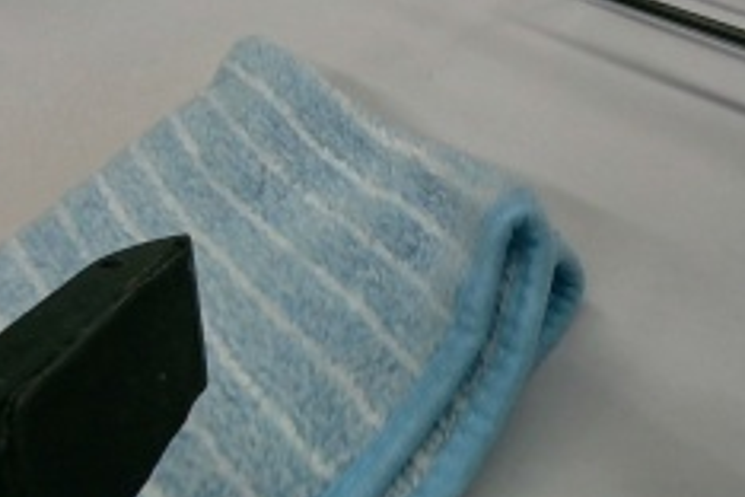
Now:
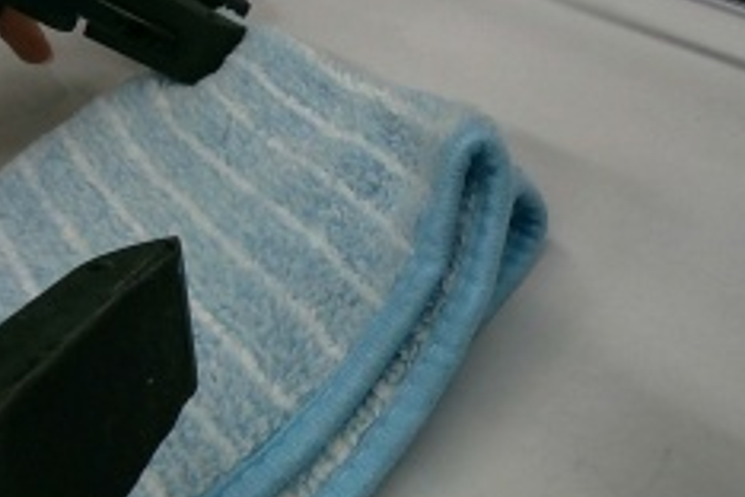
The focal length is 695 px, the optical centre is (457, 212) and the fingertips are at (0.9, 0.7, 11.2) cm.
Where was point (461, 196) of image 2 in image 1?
[502, 267]
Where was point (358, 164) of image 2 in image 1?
[395, 224]
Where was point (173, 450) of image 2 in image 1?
out of view
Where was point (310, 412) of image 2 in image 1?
[349, 481]
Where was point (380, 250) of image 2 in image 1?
[418, 315]
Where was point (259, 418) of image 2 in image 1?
[298, 487]
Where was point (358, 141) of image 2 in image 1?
[395, 201]
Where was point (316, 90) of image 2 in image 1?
[352, 144]
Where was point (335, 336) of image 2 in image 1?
[374, 403]
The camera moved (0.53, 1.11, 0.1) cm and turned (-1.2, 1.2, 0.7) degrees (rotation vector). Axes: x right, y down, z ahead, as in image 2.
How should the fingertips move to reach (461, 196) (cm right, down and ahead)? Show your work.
In image 1: (502, 267)
Lens distortion: small
Corrected for the turn = (502, 267) rotated by (1.2, -1.2, -0.7) degrees = (488, 252)
Parallax in y = 252 - 196 = 56 px
Pixels from centre = 252 - 212 = 40 px
Depth = (focal length × move down - pixels from centre × move ahead) / parallax = (695 × 1.11 - 40 × 0.1) / 56 = (771.45 - 4) / 56 = 767.45 / 56 = 13.7 cm
Right of the camera = (x - centre x) × depth / focal length = (461 - 457) × 13.7 / 695 = 0.1 cm
Down from the camera = (y - centre y) × depth / focal length = (196 - 212) × 13.7 / 695 = -0.3 cm
From the fingertips = (right, down, depth) - fingertips = (0.1, -0.3, 13.7) - (0.9, 0.7, 11.2) = (-0.8, -1.0, 2.5) cm
Between the fingers? no
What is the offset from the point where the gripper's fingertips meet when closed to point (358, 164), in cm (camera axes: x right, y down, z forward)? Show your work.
In image 1: (395, 224)
Lens distortion: small
Corrected for the turn = (395, 224) rotated by (1.2, -1.2, -0.7) degrees = (380, 210)
Parallax in y = 210 - 164 = 46 px
Pixels from centre = 210 - 212 = -2 px
Depth = (focal length × move down - pixels from centre × move ahead) / parallax = (695 × 1.11 - (-2) × 0.1) / 46 = (771.45 - (-0.2)) / 46 = 771.65 / 46 = 16.8 cm
Right of the camera = (x - centre x) × depth / focal length = (358 - 457) × 16.8 / 695 = -2.4 cm
Down from the camera = (y - centre y) × depth / focal length = (164 - 212) × 16.8 / 695 = -1.2 cm
From the fingertips = (right, down, depth) - fingertips = (-2.4, -1.2, 16.8) - (0.9, 0.7, 11.2) = (-3.3, -1.9, 5.6) cm
Between the fingers? no
